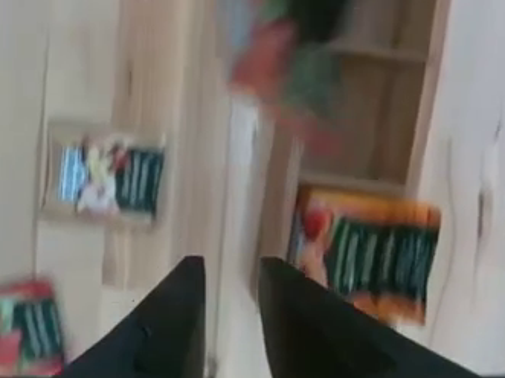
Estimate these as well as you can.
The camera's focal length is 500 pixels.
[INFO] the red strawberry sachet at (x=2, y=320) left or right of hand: left
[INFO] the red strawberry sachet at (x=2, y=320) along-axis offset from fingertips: 177 mm
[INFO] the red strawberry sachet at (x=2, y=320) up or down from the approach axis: down
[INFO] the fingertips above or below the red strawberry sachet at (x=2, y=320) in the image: above
